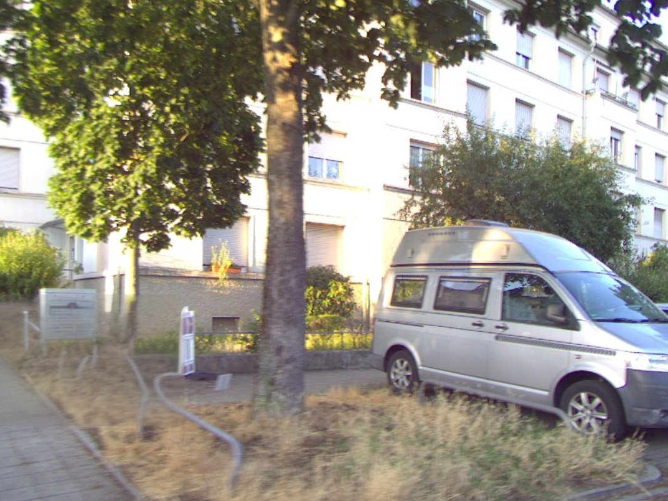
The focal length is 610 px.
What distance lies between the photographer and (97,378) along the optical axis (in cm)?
760

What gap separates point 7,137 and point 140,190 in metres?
14.7

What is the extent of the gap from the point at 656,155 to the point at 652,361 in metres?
35.7

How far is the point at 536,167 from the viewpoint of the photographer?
16282 millimetres

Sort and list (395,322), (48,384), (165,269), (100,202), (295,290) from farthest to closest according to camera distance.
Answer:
(165,269) > (100,202) > (395,322) > (48,384) > (295,290)

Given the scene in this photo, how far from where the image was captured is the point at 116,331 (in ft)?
25.3

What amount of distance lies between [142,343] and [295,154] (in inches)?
164

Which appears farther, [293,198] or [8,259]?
[8,259]

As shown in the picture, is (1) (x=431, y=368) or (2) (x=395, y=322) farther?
(2) (x=395, y=322)

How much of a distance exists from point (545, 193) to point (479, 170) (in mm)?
1804

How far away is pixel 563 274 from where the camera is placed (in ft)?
29.2

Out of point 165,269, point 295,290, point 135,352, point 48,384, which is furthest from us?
point 165,269

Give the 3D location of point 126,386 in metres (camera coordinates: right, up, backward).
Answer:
(-2.72, -1.71, -7.72)

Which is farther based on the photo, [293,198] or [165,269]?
[165,269]

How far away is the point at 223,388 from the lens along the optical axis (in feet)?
27.0

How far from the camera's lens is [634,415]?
6514mm

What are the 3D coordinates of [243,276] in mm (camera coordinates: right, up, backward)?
(-2808, -771, -18623)

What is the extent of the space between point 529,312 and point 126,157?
28.7 feet

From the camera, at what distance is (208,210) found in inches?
533

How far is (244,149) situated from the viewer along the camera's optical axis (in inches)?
501

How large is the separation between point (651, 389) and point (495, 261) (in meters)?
2.37

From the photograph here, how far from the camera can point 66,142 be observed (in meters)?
12.0

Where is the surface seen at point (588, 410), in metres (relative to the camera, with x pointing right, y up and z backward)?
(2.70, -1.65, -6.74)
